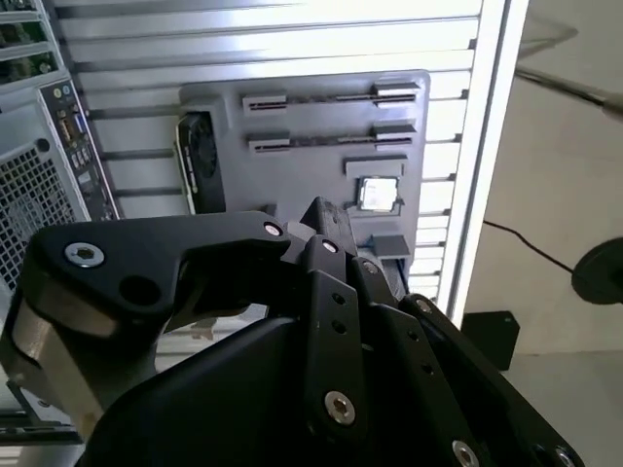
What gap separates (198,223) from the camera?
95 mm

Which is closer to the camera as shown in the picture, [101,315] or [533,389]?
[101,315]

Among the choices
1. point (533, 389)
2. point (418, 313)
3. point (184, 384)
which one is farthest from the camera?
point (533, 389)

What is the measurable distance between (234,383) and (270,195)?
0.319 metres

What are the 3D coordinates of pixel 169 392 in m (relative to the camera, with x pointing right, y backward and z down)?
(-0.022, -0.060, 0.025)

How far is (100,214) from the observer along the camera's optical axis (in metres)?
0.357

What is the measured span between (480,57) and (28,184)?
0.365m

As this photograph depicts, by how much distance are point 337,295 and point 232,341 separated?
30 mm

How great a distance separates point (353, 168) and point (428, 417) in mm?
302

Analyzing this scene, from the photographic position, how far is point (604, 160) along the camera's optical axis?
3.998ft

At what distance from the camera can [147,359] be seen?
7.0 centimetres

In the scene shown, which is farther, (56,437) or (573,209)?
(573,209)

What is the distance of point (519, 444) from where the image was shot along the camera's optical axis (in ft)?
0.253

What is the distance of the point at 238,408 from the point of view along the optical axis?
63mm

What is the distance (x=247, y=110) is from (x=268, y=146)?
3.6 centimetres

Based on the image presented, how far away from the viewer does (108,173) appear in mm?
373

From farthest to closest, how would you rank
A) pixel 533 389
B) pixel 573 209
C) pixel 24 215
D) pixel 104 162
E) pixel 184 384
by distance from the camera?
pixel 533 389
pixel 573 209
pixel 104 162
pixel 24 215
pixel 184 384

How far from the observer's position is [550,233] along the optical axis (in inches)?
53.43

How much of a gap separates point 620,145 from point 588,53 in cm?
33.0

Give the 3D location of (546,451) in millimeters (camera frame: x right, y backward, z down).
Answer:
(47, -77, 44)

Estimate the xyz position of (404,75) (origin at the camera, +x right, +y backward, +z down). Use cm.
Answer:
(7.9, -32.3, -13.3)

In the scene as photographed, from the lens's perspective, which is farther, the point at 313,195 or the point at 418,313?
the point at 313,195

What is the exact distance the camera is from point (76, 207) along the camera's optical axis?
321mm
